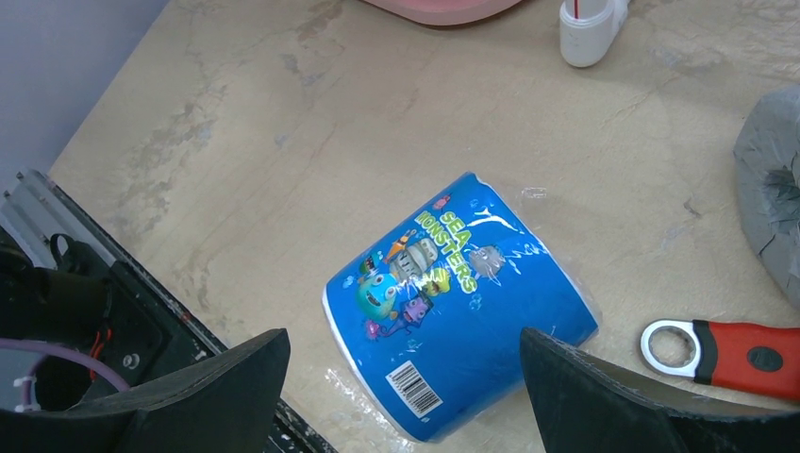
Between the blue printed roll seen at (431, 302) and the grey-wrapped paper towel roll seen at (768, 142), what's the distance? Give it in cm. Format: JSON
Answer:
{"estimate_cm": 18.1}
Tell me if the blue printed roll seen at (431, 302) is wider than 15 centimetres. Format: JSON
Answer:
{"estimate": false}
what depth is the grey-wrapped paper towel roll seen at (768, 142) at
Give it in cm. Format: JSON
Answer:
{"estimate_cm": 19.6}
